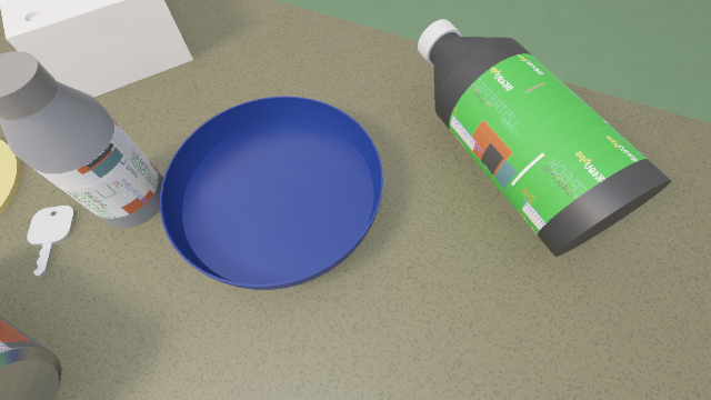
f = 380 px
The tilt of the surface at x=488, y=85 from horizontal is 34 deg.
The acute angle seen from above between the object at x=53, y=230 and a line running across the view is 81 deg.
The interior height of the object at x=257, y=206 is 0.020 meters.
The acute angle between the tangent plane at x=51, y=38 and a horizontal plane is 90 deg.
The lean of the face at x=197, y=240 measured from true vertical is 90 deg.
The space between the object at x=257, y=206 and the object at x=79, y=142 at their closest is 0.009 meters.
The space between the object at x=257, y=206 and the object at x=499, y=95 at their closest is 0.051 meters.
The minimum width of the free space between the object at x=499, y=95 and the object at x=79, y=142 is 0.193 meters.
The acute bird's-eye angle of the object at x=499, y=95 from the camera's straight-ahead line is 25 deg.
